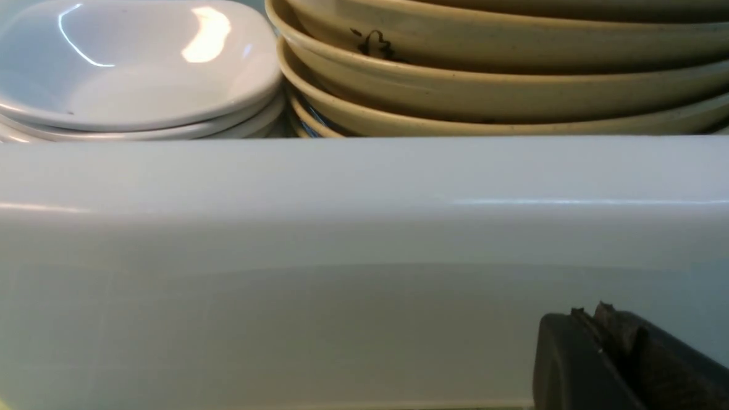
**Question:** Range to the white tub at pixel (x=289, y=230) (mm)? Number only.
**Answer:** 134

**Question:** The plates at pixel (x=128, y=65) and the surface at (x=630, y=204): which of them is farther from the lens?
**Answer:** plates at pixel (x=128, y=65)

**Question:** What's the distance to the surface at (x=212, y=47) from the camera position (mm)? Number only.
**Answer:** 306

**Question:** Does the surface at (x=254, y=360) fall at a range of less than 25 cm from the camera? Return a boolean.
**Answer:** true

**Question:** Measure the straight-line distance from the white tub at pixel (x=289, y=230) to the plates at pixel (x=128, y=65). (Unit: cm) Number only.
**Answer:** 22

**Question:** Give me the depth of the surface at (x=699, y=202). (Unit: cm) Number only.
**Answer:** 13

